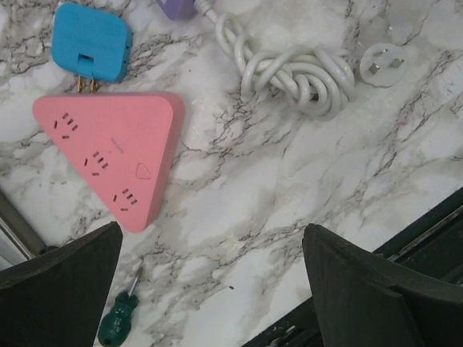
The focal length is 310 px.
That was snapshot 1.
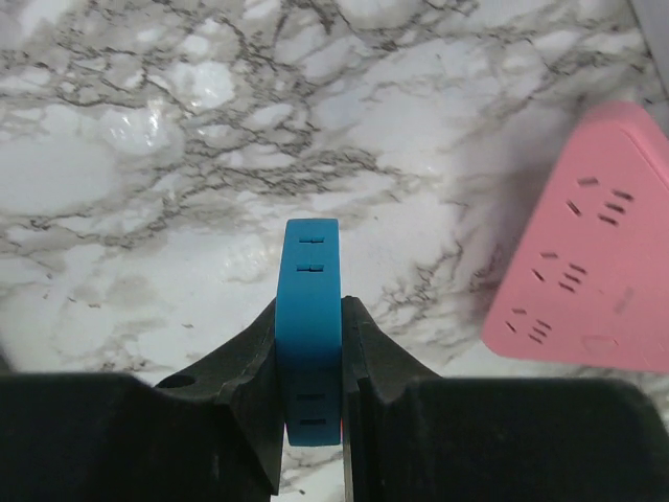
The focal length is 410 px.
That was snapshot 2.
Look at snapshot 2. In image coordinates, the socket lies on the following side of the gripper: right.
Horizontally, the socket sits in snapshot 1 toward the left.
